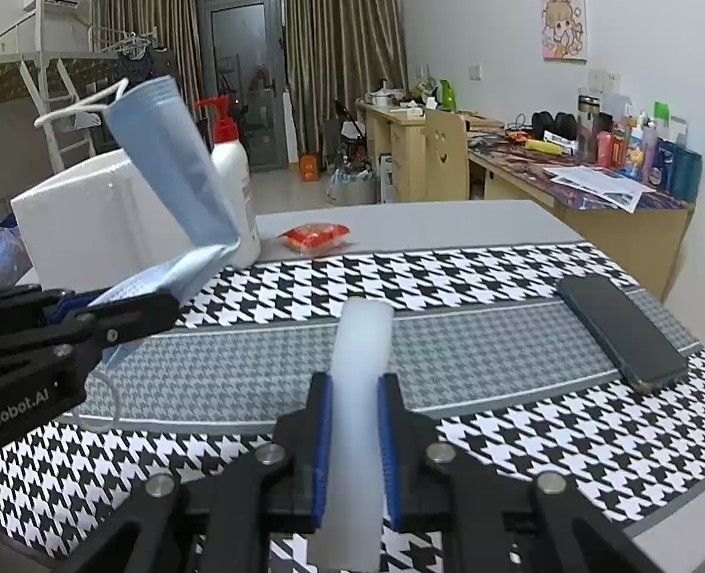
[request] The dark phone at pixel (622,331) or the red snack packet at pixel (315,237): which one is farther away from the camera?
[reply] The red snack packet, I'd say.
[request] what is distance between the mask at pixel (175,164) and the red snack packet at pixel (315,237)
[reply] Around 28.9 cm, point to point.
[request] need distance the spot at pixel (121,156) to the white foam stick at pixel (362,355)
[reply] About 43.9 cm.
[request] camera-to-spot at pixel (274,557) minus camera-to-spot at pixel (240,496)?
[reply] Looks like 9.0 cm.
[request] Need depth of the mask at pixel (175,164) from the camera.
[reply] 13.7 cm from the camera.
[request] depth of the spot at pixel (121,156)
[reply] 38.3 cm, roughly.
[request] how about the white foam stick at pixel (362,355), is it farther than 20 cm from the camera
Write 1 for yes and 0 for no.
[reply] 0
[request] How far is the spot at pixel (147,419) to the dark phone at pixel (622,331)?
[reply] Roughly 40.2 cm in a straight line.
